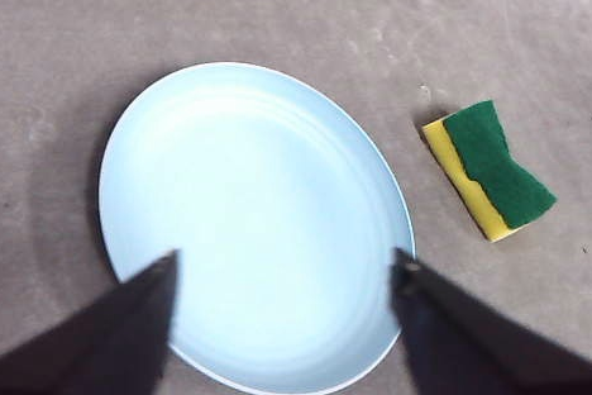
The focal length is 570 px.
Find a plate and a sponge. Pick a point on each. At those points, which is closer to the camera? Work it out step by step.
Plate: at (234, 167), depth ≈ 35.4 cm
Sponge: at (505, 196), depth ≈ 43.7 cm
Comparison: 35.4 < 43.7
Closer to the camera: plate
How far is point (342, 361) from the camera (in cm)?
31.6
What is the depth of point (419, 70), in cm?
50.8
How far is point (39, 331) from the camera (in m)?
0.264
